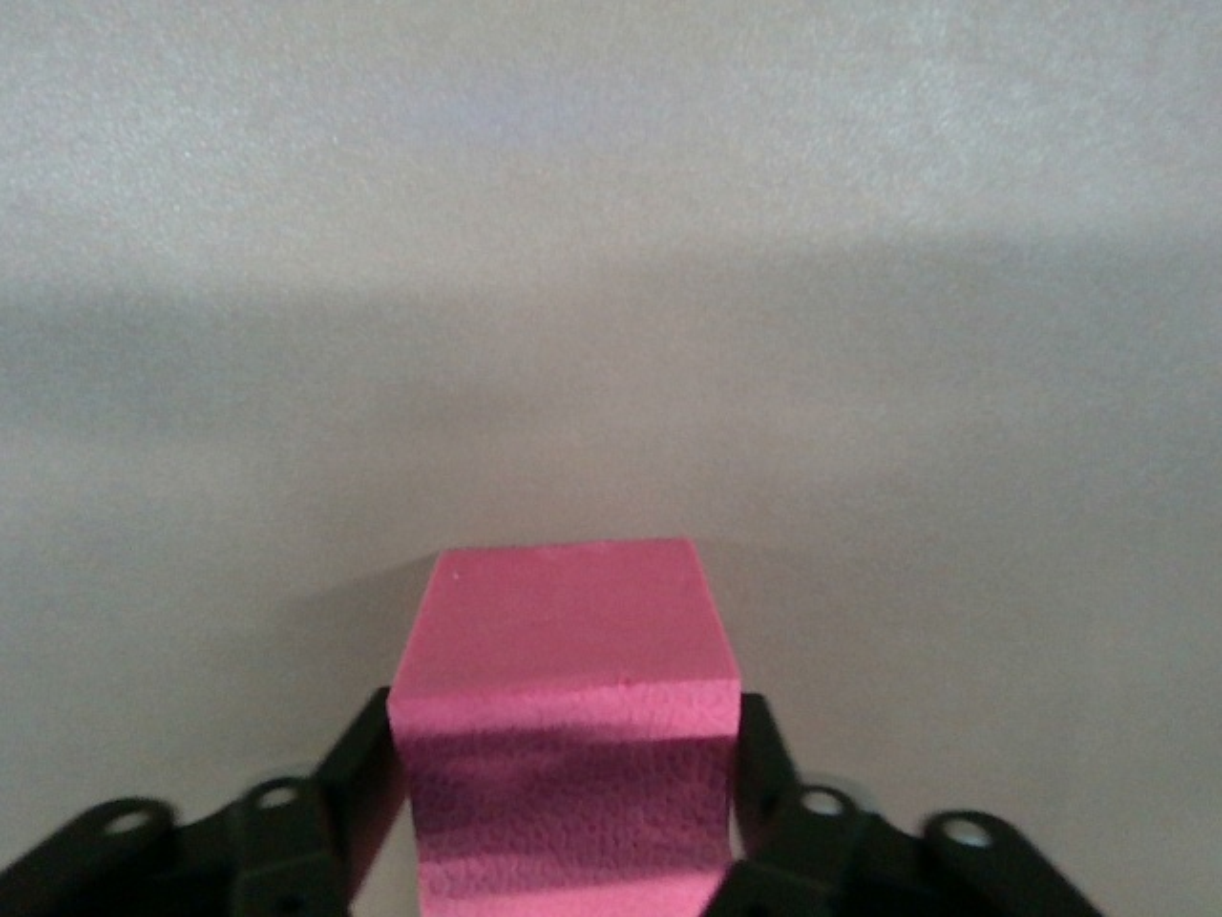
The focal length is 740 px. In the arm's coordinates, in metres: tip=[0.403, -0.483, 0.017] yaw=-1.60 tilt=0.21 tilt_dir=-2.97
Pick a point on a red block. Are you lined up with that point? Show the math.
Red block: pixel (568, 738)
Spot straight below the gripper: (570, 746)
Gap right in the image ≈ 0.000 m
Gap up in the image ≈ 0.025 m
Image right, in the arm's axes = (cos(yaw), sin(yaw)) = (cos(-1.60), sin(-1.60)) = (-0.029, -1.000)
Image up, in the arm's axes = (-sin(yaw), cos(yaw)) = (1.000, -0.029)
Move = gap right · image right + gap up · image up = 0.000 · (-0.029, -1.000) + 0.025 · (1.000, -0.029) = (0.025, -0.001) m
New position = tip + move = (0.403, -0.483) + (0.025, -0.001) = (0.428, -0.484) m
Distance to move = √(0.025² + (-0.001)²) = 0.025 m
Lined up (within 0.02 m)? 0.025 ≥ 0.02, so no
